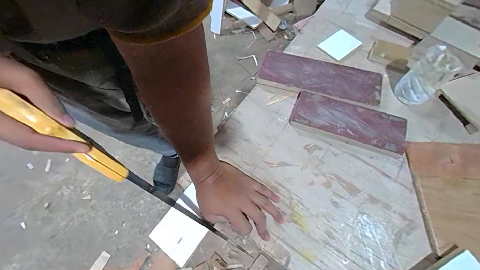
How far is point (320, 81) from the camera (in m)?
0.511
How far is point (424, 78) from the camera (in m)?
0.410
